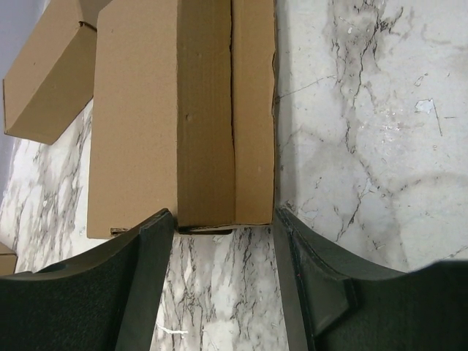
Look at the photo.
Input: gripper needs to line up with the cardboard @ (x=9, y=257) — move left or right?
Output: left
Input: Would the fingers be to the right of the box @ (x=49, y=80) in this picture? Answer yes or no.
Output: Yes.
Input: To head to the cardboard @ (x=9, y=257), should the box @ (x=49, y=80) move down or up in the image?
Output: down
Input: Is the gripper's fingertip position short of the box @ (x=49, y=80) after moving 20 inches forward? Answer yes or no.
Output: No.
